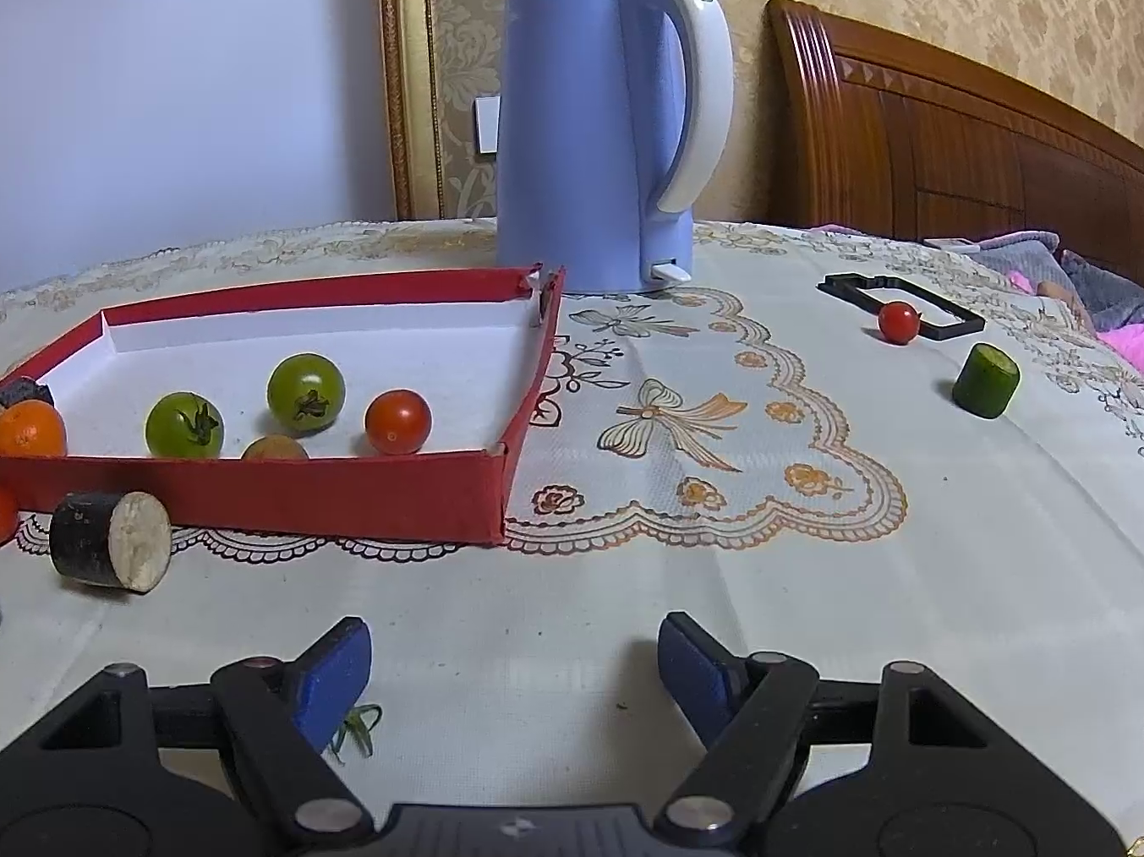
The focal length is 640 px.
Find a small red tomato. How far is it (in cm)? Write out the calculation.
Position in the image: (397, 420)
Endpoints: (364, 421), (430, 421)
Apparent span = 430 - 364 = 66 px
Real span ~ 2.6 cm
Depth = focal length * real span / apparent span = 640 * 2.6 / 66 = 25.2 cm
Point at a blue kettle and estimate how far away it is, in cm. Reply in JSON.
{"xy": [618, 61], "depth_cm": 33.6}
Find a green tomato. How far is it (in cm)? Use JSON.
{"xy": [182, 423], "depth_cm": 23.1}
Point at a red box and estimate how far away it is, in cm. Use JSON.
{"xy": [468, 340], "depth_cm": 33.9}
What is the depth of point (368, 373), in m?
0.315
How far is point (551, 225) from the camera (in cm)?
40.1
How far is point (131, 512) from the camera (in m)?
0.181
